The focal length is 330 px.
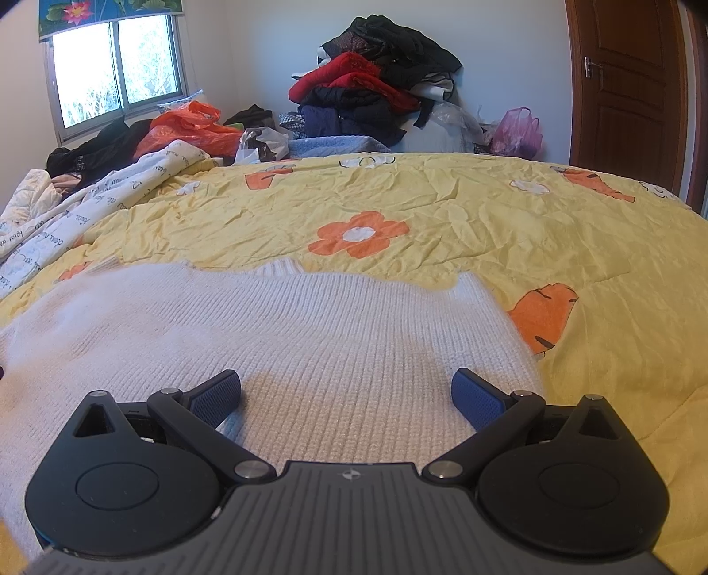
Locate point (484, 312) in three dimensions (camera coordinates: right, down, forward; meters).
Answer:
(0.079, 0.010, 0.183)

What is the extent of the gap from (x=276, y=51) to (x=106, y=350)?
9.017ft

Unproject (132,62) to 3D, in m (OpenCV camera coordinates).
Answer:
(-1.587, -1.707, 1.537)

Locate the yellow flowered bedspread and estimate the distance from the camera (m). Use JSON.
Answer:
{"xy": [443, 212], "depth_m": 0.355}

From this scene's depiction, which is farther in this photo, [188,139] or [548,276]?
[188,139]

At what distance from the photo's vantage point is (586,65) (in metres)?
1.231

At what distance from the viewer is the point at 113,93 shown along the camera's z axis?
4.983 ft

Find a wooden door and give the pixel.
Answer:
(629,89)

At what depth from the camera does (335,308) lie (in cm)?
20.6

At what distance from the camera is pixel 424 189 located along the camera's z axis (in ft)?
1.373

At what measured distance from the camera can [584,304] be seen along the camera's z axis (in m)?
0.197

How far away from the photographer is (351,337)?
181mm

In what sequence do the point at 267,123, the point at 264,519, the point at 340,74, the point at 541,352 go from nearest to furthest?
the point at 264,519 → the point at 541,352 → the point at 340,74 → the point at 267,123

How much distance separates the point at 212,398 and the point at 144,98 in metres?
2.663

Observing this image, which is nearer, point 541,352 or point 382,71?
point 541,352

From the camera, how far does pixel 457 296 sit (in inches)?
8.06

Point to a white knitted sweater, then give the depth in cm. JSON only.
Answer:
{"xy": [283, 336], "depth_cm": 18.7}

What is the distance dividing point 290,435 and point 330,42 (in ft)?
6.918

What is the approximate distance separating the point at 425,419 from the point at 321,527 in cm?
8.6

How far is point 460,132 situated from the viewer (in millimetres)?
1546
